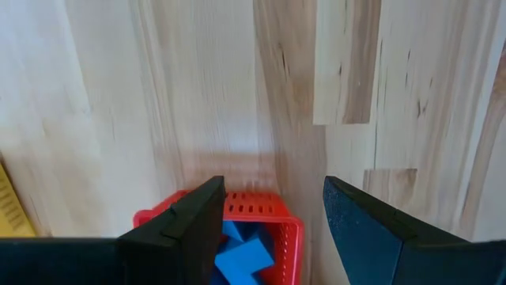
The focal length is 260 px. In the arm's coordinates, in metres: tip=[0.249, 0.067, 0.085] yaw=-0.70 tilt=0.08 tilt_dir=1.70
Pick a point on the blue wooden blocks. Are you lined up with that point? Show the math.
Blue wooden blocks: pixel (240, 257)
Spot straight below the gripper: (275, 130)
Offset right in the picture ≈ -0.027 m
Offset up in the picture ≈ -0.101 m
Picture right, in the arm's axes = (cos(yaw), sin(yaw)) = (cos(-0.70), sin(-0.70)) = (0.765, -0.644)
Picture up, in the arm's axes = (-sin(yaw), cos(yaw)) = (0.644, 0.765)
Move = offset right × picture right + offset up × picture up = -0.027 × (0.765, -0.644) + (-0.101) × (0.644, 0.765) = (-0.086, -0.060) m
Goal = tip + move = (0.249, 0.067) + (-0.086, -0.060) = (0.163, 0.007) m
Distance to move = √((-0.086)² + (-0.060)²) = 0.105 m
Lined up (within 0.02 m)? 0.105 ≥ 0.02, so no
